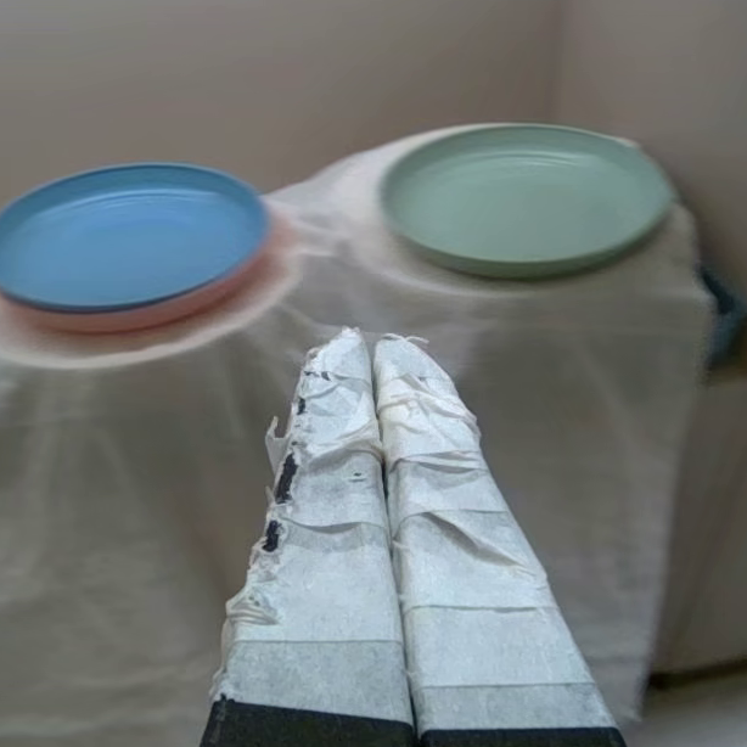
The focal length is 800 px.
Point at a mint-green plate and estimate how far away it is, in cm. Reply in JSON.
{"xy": [522, 201], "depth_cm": 57.3}
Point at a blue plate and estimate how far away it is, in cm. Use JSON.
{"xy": [127, 234], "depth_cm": 56.2}
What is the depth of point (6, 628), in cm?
45.6
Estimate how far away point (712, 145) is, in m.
0.522
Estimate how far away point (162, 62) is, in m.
0.673
